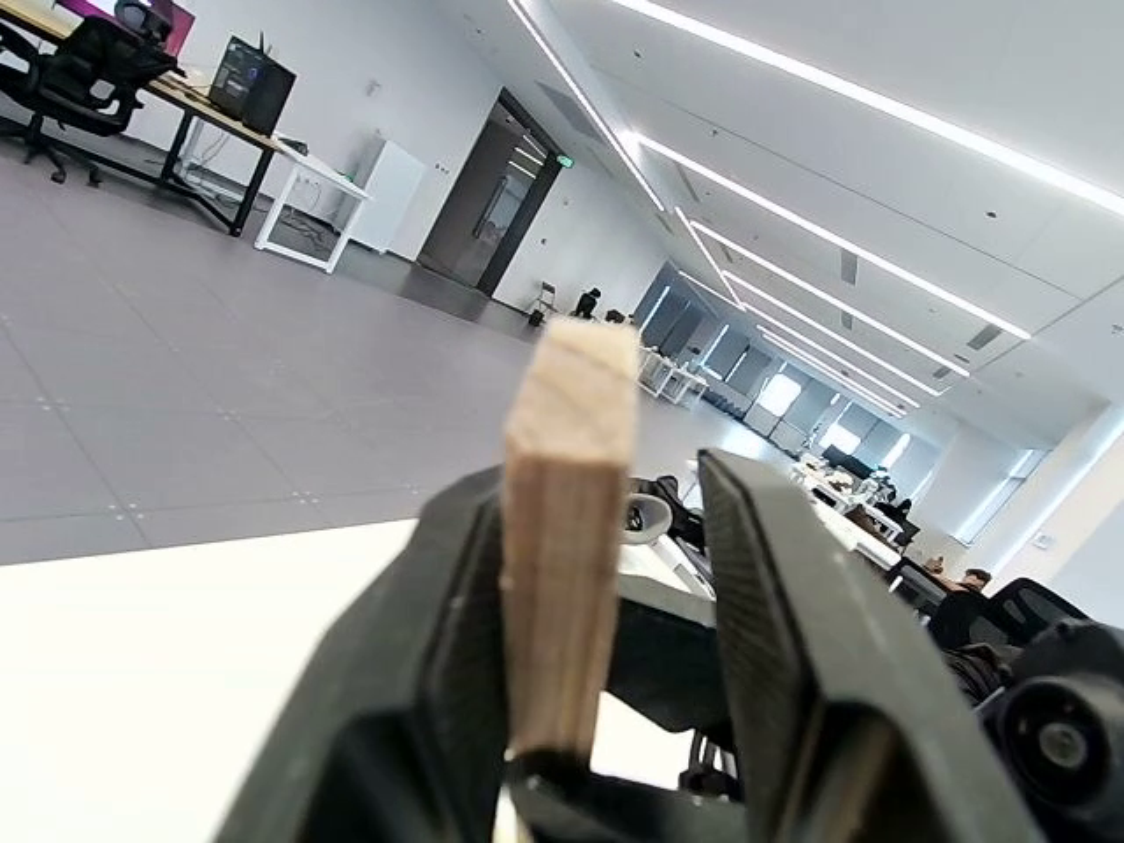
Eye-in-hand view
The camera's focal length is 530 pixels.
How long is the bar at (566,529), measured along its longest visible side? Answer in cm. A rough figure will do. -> ~7 centimeters.
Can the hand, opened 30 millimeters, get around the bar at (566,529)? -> Yep.
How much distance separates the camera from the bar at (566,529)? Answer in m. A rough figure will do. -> ~0.07 meters.
